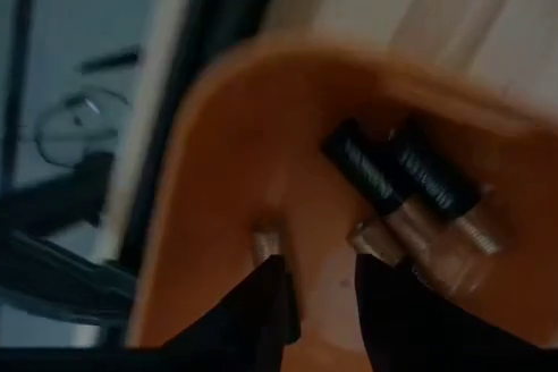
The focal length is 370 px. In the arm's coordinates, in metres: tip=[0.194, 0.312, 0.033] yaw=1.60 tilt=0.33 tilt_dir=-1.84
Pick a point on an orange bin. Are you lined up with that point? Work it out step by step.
Orange bin: pixel (247, 171)
Going straight down, the gripper lands at: (336, 237)
Error right in the image ≈ -0.024 m
Error up in the image ≈ 0.028 m
Image right, in the arm's axes = (cos(yaw), sin(yaw)) = (cos(1.60), sin(1.60)) = (-0.029, 1.000)
Image up, in the arm's axes = (-sin(yaw), cos(yaw)) = (-1.000, -0.029)
Move = error right · image right + error up · image up = -0.024 · (-0.029, 1.000) + 0.028 · (-1.000, -0.029) = (-0.027, -0.025) m
Goal = tip + move = (0.194, 0.312) + (-0.027, -0.025) = (0.167, 0.287) m
Distance to move = √((-0.027)² + (-0.025)²) = 0.037 m
Lined up (within 0.02 m)? 0.037 ≥ 0.02, so no
